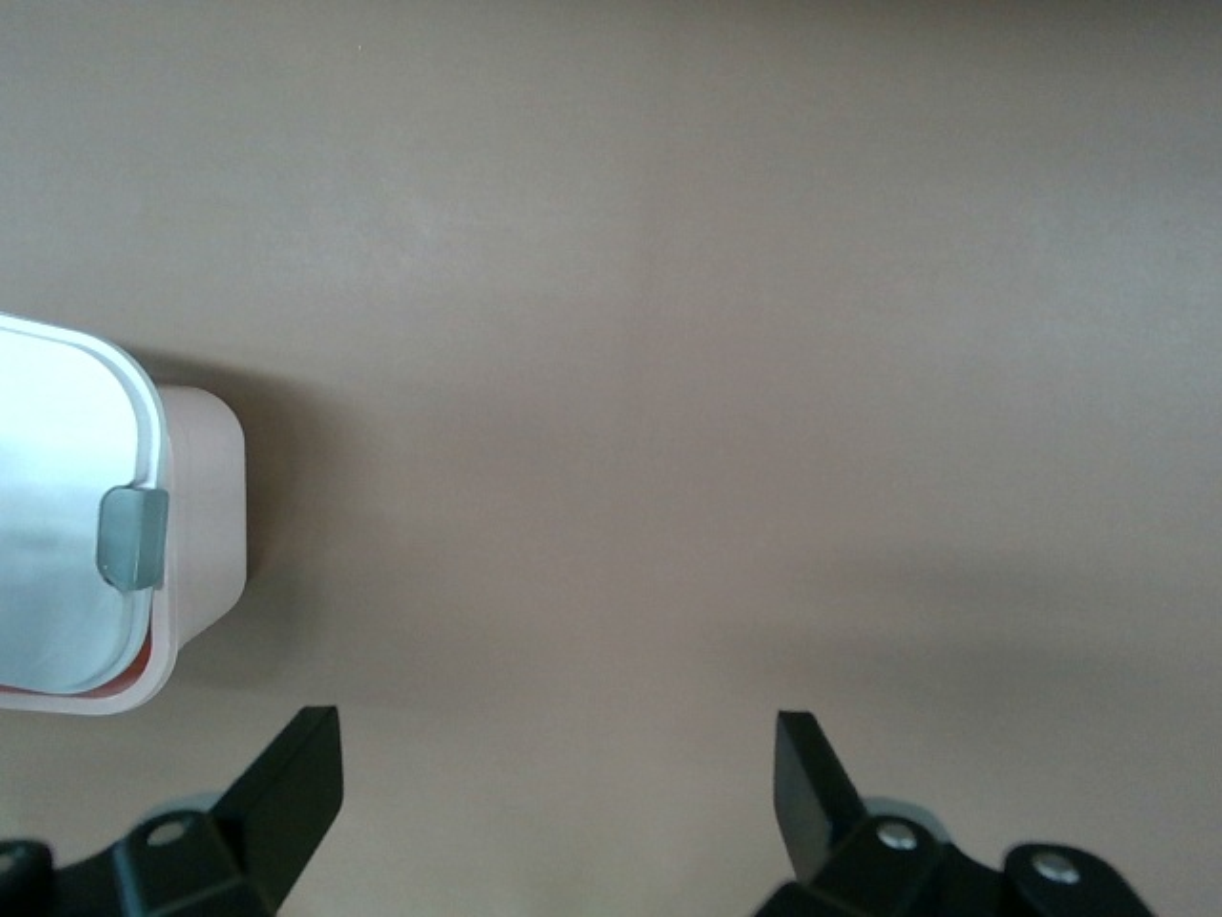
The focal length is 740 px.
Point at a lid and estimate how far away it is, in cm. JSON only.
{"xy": [83, 425], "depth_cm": 45.7}
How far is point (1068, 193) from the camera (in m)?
0.535
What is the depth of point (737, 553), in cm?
59.2
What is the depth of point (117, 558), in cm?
46.1
